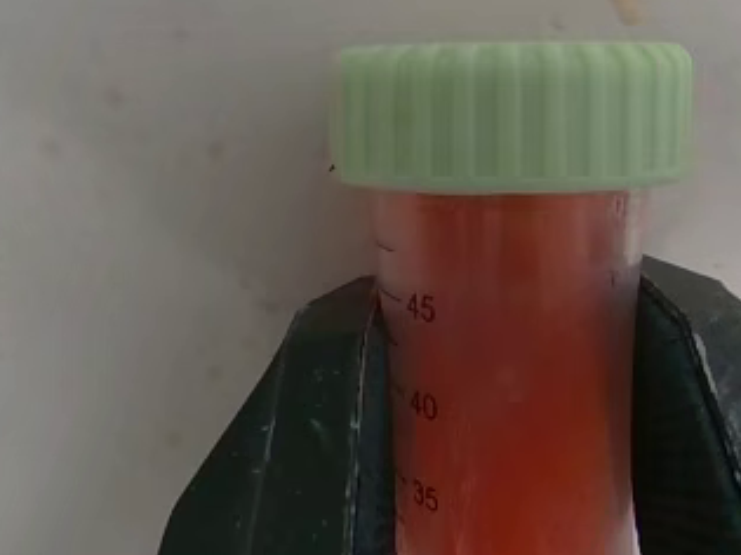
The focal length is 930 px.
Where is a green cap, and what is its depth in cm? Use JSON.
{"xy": [450, 118], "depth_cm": 7.6}
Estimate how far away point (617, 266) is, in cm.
8.4
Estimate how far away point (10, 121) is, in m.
0.092
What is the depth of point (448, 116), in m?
0.076
